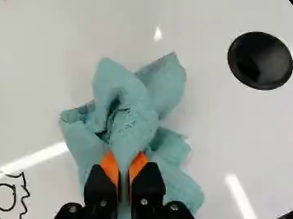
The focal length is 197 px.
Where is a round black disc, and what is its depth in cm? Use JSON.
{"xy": [261, 59], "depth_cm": 27.4}
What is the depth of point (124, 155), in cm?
14.7
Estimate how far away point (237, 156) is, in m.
0.248
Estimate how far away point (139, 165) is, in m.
0.145
